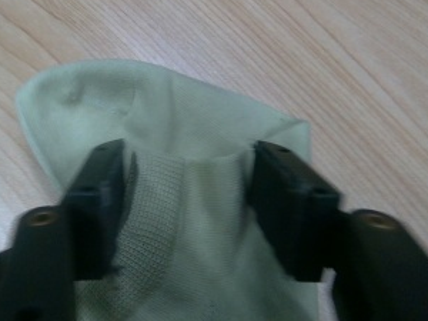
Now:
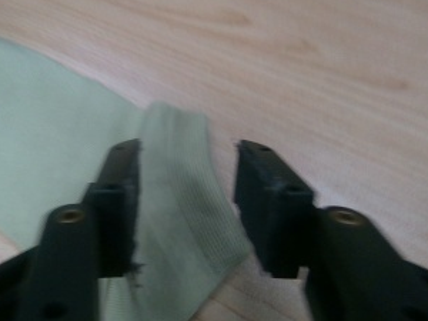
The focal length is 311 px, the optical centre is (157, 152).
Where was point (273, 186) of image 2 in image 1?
on the gripper
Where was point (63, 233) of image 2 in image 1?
on the gripper
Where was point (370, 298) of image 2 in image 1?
on the gripper
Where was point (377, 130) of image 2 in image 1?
out of view
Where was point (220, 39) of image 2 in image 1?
out of view
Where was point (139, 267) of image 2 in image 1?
moved
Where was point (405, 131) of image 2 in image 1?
out of view
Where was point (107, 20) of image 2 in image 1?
out of view
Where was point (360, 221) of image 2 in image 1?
on the gripper
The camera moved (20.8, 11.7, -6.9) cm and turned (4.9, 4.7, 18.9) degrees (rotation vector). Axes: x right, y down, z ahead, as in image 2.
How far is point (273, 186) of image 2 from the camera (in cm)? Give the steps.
Match in image 1: it moves with the camera, so can't triangulate
Depth by eye ≈ 7.2 cm
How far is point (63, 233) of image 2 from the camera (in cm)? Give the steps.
Match in image 1: it moves with the camera, so can't triangulate
Depth by eye ≈ 6.5 cm
